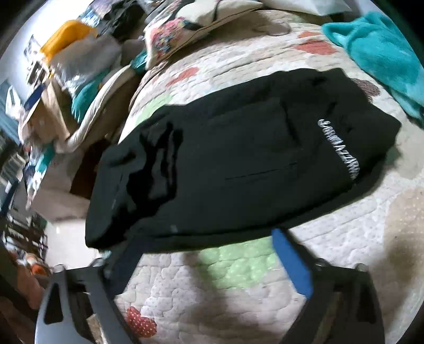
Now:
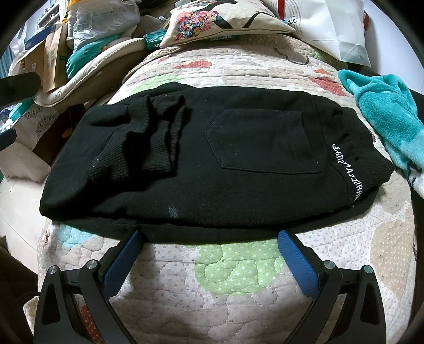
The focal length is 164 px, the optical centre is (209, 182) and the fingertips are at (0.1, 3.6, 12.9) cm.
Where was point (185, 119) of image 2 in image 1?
[178, 141]
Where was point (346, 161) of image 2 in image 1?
[339, 135]
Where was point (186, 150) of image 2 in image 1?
[182, 171]
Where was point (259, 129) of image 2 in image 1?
[239, 131]
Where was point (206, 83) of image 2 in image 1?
[195, 93]
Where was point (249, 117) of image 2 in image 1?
[230, 120]
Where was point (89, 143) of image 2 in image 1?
[110, 183]
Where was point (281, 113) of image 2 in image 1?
[259, 106]
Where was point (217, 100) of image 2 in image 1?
[200, 113]
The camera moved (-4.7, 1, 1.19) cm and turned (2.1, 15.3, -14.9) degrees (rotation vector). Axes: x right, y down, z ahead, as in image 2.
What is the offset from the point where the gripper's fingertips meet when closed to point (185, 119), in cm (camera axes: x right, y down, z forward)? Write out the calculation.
In image 1: (178, 141)
Lens distortion: small
Without the rotation = (178, 141) rotated by (-2.1, -15.3, 14.9) degrees = (142, 131)
Disparity in x = 142 - 185 = -43 px
Pixels from centre = 142 - 209 = -67 px
Depth = (focal length * move right - pixels from centre * move ahead) / disparity = (164 * (-4.7) - (-67) * 1.19) / (-43) = (-770.8 - (-79.73)) / (-43) = -691.07 / (-43) = 16.1 cm
Right of the camera ≈ -2.5 cm
Down from the camera ≈ -6.6 cm
Offset = (right, down, depth) - fingertips = (-2.5, -6.6, 16.1) - (0.1, 3.6, 12.9) = (-2.6, -10.2, 3.2) cm
Is that point where the fingertips would close? no
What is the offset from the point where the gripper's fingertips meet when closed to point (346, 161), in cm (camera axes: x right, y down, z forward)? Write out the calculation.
In image 1: (339, 135)
Lens distortion: too large to triangulate
Depth by eye ≈ 11.1 cm
Right of the camera ≈ 12.7 cm
Down from the camera ≈ -2.0 cm
Offset = (right, down, depth) - fingertips = (12.7, -2.0, 11.1) - (0.1, 3.6, 12.9) = (12.6, -5.6, -1.8) cm
Is that point where the fingertips would close? no
